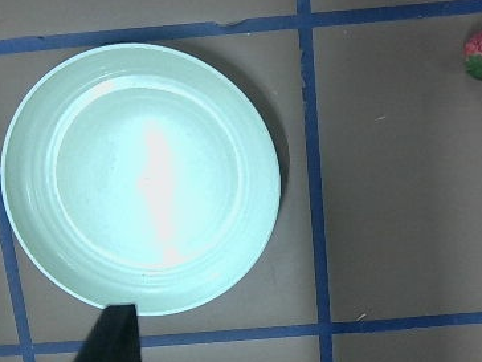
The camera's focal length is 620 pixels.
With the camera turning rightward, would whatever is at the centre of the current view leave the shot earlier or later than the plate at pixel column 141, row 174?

later

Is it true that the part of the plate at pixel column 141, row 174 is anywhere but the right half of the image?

yes

